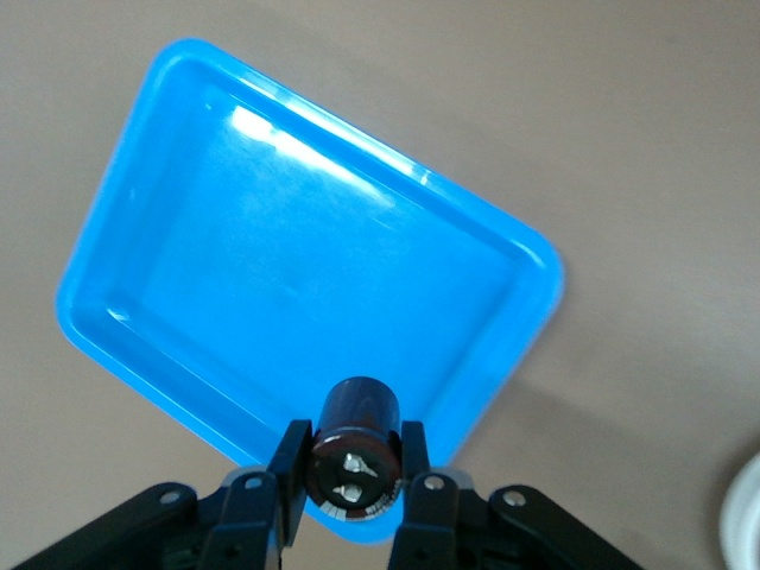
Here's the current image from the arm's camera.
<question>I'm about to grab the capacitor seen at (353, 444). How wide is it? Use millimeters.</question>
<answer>~27 millimeters</answer>
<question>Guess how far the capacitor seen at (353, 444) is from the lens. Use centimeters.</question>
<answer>~13.4 centimeters</answer>
